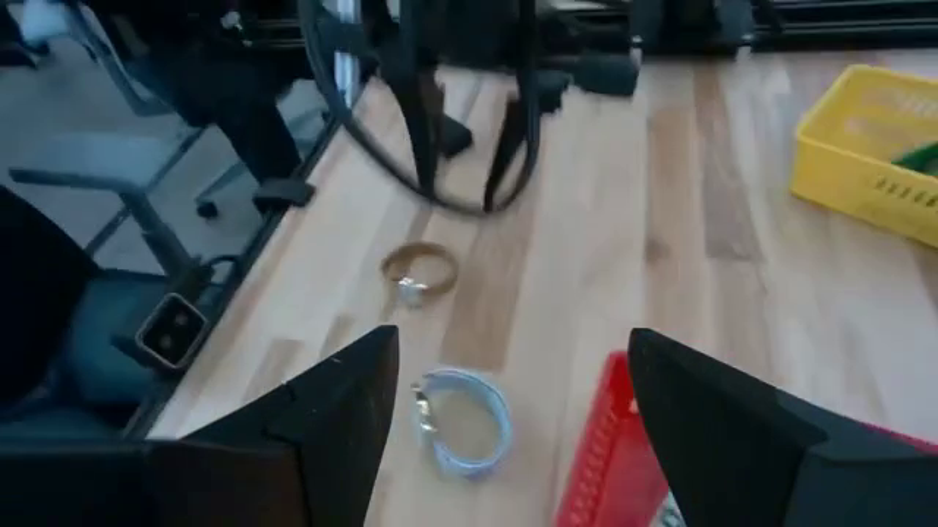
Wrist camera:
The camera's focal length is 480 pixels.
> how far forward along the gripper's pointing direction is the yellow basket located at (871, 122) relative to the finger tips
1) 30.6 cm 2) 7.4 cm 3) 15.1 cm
1
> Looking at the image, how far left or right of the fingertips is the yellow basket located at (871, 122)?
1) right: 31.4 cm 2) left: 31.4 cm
1
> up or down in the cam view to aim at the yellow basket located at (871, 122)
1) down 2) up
2
